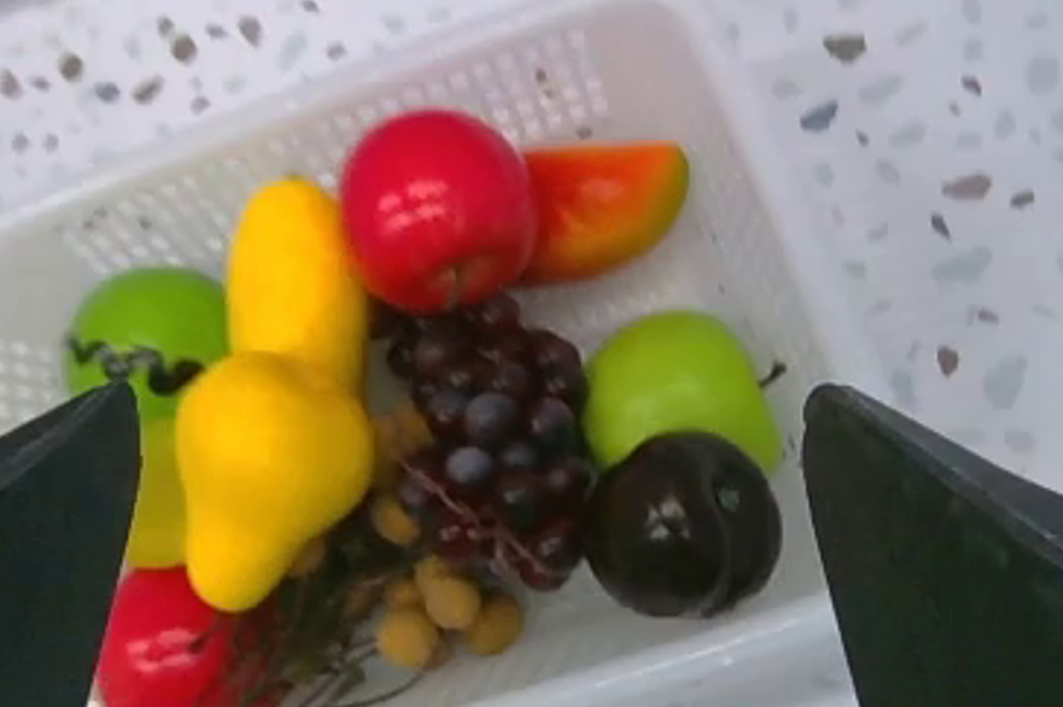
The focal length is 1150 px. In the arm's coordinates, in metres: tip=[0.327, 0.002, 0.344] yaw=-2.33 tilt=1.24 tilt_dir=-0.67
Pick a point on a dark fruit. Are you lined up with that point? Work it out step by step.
Dark fruit: at (678, 518)
Spot straight below the gripper: (661, 584)
Gap right in the picture ≈ 0.008 m
Gap up in the picture ≈ 0.020 m
Picture right, in the arm's axes = (cos(yaw), sin(yaw)) = (cos(-2.33), sin(-2.33)) = (-0.688, -0.725)
Picture up, in the arm's axes = (-sin(yaw), cos(yaw)) = (0.725, -0.688)
Move = gap right · picture right + gap up · picture up = 0.008 · (-0.688, -0.725) + 0.020 · (0.725, -0.688) = (0.009, -0.020) m
New position = tip + move = (0.327, 0.002) + (0.009, -0.020) = (0.336, -0.018) m
Length of the move = √(0.009² + (-0.020)²) = 0.022 m
Lined up (within 0.02 m)? 0.022 ≥ 0.02, so no
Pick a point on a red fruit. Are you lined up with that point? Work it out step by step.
Red fruit: at (433, 185)
Spot straight below the gripper: (661, 584)
Gap right in the picture ≈ -0.076 m
Gap up in the picture ≈ 0.146 m
Picture right, in the arm's axes = (cos(yaw), sin(yaw)) = (cos(-2.33), sin(-2.33)) = (-0.688, -0.725)
Picture up, in the arm's axes = (-sin(yaw), cos(yaw)) = (0.725, -0.688)
Move = gap right · picture right + gap up · picture up = -0.076 · (-0.688, -0.725) + 0.146 · (0.725, -0.688) = (0.158, -0.045) m
New position = tip + move = (0.327, 0.002) + (0.158, -0.045) = (0.485, -0.043) m
Length of the move = √(0.158² + (-0.045)²) = 0.164 m
Lined up (within 0.02 m)? 0.164 ≥ 0.02, so no
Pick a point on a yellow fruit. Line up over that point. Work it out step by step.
Yellow fruit: at (296, 299)
Spot straight below the gripper: (661, 584)
Gap right in the picture ≈ -0.141 m
Gap up in the picture ≈ 0.115 m
Picture right, in the arm's axes = (cos(yaw), sin(yaw)) = (cos(-2.33), sin(-2.33)) = (-0.688, -0.725)
Picture up, in the arm's axes = (-sin(yaw), cos(yaw)) = (0.725, -0.688)
Move = gap right · picture right + gap up · picture up = -0.141 · (-0.688, -0.725) + 0.115 · (0.725, -0.688) = (0.180, 0.023) m
New position = tip + move = (0.327, 0.002) + (0.180, 0.023) = (0.507, 0.025) m
Length of the move = √(0.180² + 0.023²) = 0.181 m
Already lined up (within 0.02 m)? 0.181 ≥ 0.02, so no
